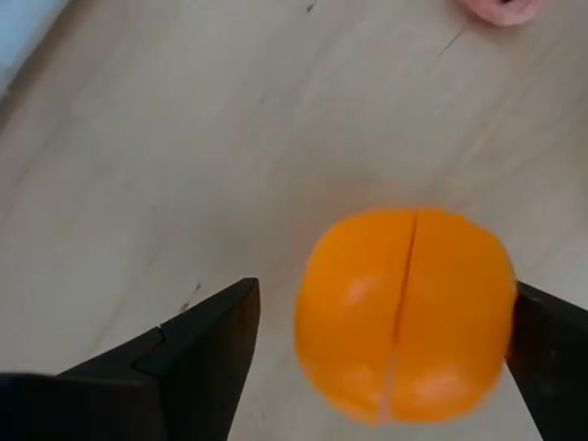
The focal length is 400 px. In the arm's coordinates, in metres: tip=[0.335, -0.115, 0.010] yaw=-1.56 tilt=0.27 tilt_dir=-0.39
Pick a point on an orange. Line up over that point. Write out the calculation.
Orange: pixel (406, 312)
Where the gripper would land: (366, 294)
Gap right in the image ≈ 0.004 m
Gap up in the image ≈ 0.003 m
Image right, in the arm's axes = (cos(yaw), sin(yaw)) = (cos(-1.56), sin(-1.56)) = (0.011, -1.000)
Image up, in the arm's axes = (-sin(yaw), cos(yaw)) = (1.000, 0.011)
Move = gap right * image right + gap up * image up = 0.004 * (0.011, -1.000) + 0.003 * (1.000, 0.011) = (0.003, -0.004) m
Target = tip + move = (0.335, -0.115) + (0.003, -0.004) = (0.338, -0.119) m
Distance to move = sqrt(0.003^2 + (-0.004)^2) = 0.005 m
Lined up to begin with (within 0.02 m)? 0.005 < 0.02, so yes
